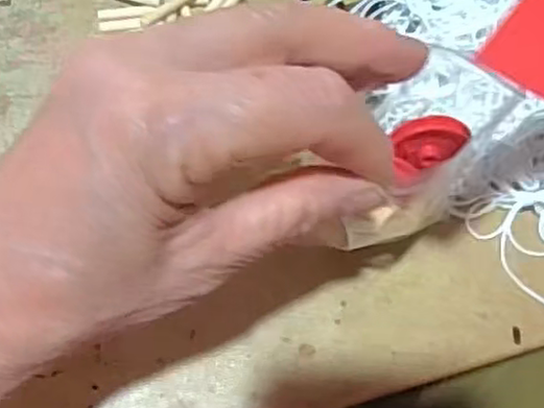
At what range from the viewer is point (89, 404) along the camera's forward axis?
0.920 ft

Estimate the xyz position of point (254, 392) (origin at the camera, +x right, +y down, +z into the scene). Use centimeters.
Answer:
(-0.8, 8.1, 28.5)

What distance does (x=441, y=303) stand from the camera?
309 millimetres

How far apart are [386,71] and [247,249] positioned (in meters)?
0.067

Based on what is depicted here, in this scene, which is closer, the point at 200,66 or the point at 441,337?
the point at 200,66

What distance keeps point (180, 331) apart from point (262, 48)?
15.0 centimetres

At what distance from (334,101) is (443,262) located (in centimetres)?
16.5

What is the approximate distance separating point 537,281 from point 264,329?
0.123m

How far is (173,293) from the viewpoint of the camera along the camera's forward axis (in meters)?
0.181

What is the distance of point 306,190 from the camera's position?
19.3cm

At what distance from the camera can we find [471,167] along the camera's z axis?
32.3 cm

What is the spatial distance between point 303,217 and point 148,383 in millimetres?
132

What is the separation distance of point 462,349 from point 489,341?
1.3cm

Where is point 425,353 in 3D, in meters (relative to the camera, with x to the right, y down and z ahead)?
(0.066, 0.065, 0.300)

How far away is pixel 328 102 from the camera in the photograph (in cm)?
17.0

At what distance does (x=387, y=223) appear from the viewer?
0.270m

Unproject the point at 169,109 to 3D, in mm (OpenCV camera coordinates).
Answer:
(-24, -21, 157)

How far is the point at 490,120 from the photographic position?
32.2 centimetres

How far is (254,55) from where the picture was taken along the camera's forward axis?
0.594 feet
